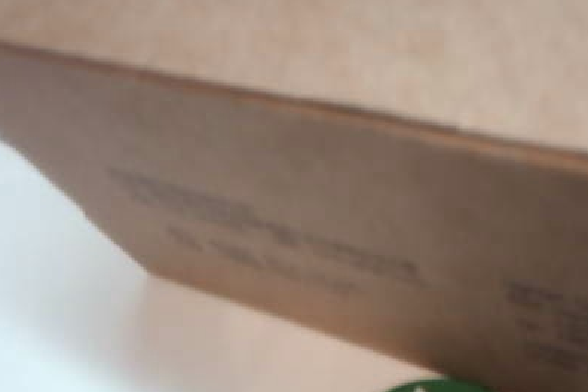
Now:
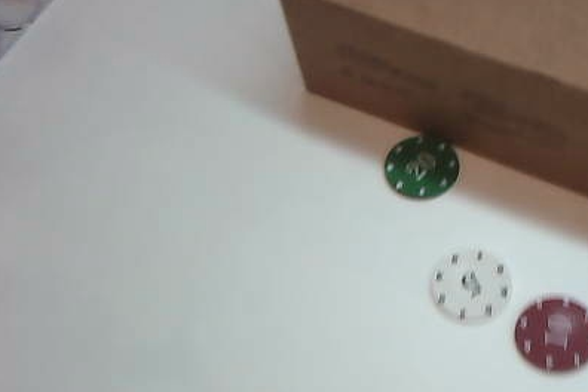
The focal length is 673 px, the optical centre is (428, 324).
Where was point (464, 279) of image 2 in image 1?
out of view
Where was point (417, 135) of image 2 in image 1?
[413, 383]
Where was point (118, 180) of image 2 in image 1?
out of view
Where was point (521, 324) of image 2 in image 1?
out of view
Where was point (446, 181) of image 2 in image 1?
out of view
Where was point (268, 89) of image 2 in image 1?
[69, 278]
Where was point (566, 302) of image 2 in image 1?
out of view
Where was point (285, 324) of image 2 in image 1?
out of view
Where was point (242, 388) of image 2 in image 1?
out of view
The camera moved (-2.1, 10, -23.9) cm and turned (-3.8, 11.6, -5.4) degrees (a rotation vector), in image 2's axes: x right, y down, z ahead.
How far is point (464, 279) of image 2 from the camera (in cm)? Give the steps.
In image 1: out of view, so can't triangulate
Depth: about 32.3 cm
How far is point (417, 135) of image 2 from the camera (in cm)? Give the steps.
In image 1: (413, 383)
Lens distortion: small
With the camera's turn undone = (413, 383) rotated by (3.8, -11.6, 5.4) degrees = (271, 331)
Disparity in y = 331 - 135 = 196 px
Pixels from centre = 331 - 324 = 7 px
Depth = (focal length * move down - pixels from centre * move ahead) / disparity = (673 * 10 - 7 * (-23.9)) / 196 = (6730 - (-167.3)) / 196 = 6897.3 / 196 = 35.2 cm
